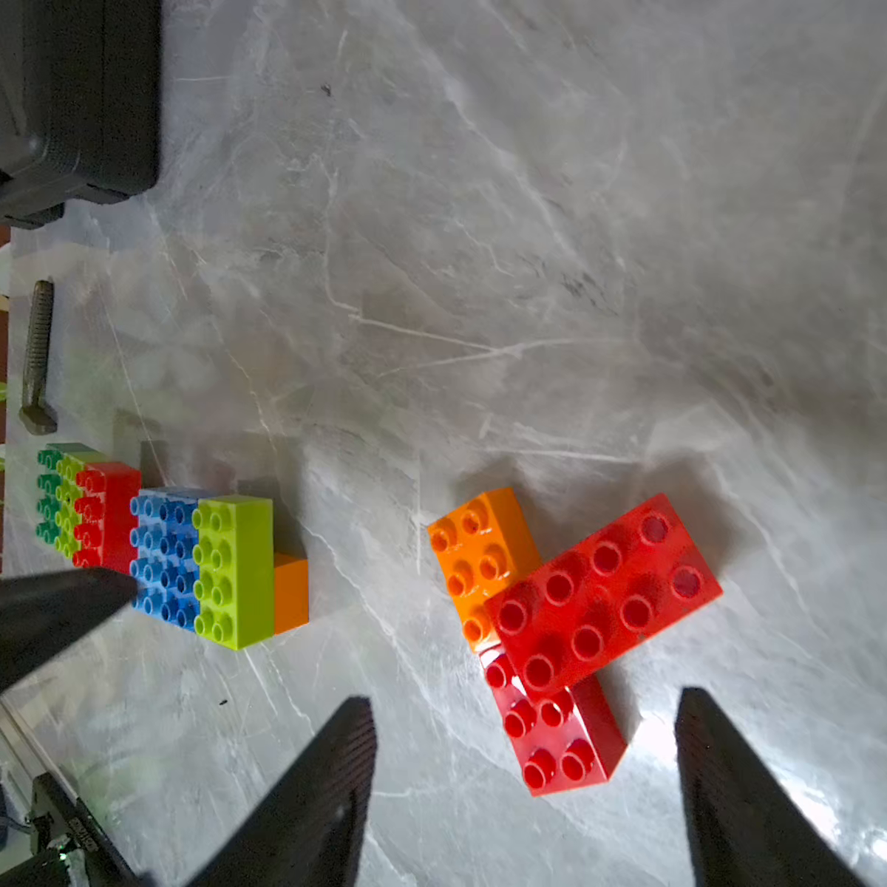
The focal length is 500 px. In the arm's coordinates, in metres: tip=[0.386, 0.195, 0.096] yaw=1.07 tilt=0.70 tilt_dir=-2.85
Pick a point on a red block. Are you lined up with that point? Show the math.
Red block: pixel (629, 580)
Where the gripper would land, going straight down: (617, 628)
Offset right in the picture ≈ 0.002 m
Offset up in the picture ≈ 0.013 m
Picture right, in the arm's axes = (cos(yaw), sin(yaw)) = (cos(1.07), sin(1.07)) = (0.480, 0.877)
Picture up, in the arm's axes = (-sin(yaw), cos(yaw)) = (-0.877, 0.480)
Move = offset right × picture right + offset up × picture up = 0.002 × (0.480, 0.877) + 0.013 × (-0.877, 0.480) = (-0.010, 0.008) m
New position = tip + move = (0.386, 0.195) + (-0.010, 0.008) = (0.376, 0.203) m
Length of the move = √((-0.010)² + 0.008²) = 0.013 m
Lined up (within 0.02 m)? 0.013 < 0.02, so yes
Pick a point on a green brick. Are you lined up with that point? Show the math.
Green brick: pixel (230, 519)
Where the gripper would land, going straight down: (617, 628)
Offset right in the picture ≈ -0.181 m
Offset up in the picture ≈ 0.017 m
Picture right, in the arm's axes = (cos(yaw), sin(yaw)) = (cos(1.07), sin(1.07)) = (0.480, 0.877)
Picture up, in the arm's axes = (-sin(yaw), cos(yaw)) = (-0.877, 0.480)
Move = offset right × picture right + offset up × picture up = -0.181 × (0.480, 0.877) + 0.017 × (-0.877, 0.480) = (-0.102, -0.151) m
New position = tip + move = (0.386, 0.195) + (-0.102, -0.151) = (0.284, 0.044) m
Length of the move = √((-0.102)² + (-0.151)²) = 0.182 m
Lined up (within 0.02 m)? 0.182 ≥ 0.02, so no
